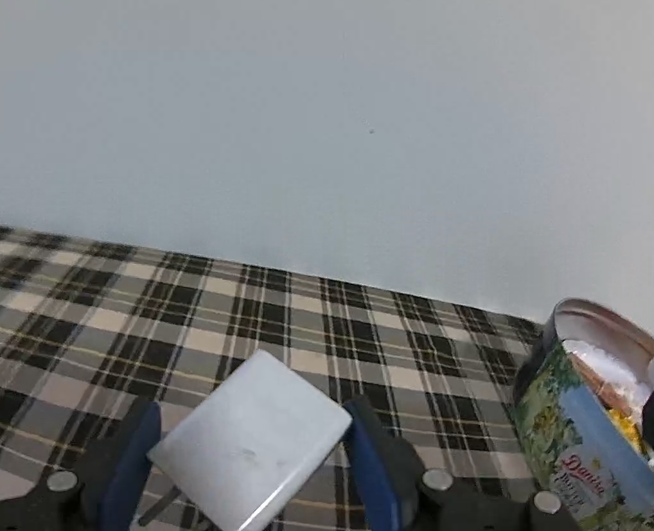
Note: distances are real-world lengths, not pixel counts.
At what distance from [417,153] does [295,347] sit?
19.5cm

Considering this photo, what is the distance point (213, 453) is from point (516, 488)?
7.96 inches

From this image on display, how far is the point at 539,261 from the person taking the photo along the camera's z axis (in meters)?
0.385

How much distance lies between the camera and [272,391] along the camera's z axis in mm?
102

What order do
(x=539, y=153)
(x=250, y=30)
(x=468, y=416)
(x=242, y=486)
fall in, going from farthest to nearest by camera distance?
(x=539, y=153) → (x=250, y=30) → (x=468, y=416) → (x=242, y=486)

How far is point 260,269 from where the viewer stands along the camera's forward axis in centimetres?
34.7

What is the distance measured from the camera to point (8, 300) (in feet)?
0.695

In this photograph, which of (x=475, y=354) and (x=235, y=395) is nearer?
(x=235, y=395)

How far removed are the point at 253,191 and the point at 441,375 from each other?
213 millimetres

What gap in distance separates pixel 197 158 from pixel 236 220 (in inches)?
2.55

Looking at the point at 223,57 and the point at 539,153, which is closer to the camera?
the point at 223,57

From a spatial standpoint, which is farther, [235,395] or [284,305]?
[284,305]

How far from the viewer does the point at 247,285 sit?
1.042ft

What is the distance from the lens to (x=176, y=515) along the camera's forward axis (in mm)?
132

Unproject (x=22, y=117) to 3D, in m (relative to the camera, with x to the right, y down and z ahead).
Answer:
(-0.272, -0.150, 0.267)

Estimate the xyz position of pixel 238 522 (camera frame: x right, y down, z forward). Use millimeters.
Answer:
(-19, 61, 77)

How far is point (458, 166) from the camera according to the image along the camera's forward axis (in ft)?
1.101

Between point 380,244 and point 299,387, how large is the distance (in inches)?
10.53

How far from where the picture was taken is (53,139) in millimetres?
282

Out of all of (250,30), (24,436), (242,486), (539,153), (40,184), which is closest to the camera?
(242,486)

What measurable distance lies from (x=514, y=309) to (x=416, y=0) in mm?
325

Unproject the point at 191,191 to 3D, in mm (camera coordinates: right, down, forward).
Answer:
(-114, -66, 321)

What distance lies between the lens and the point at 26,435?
0.441 feet
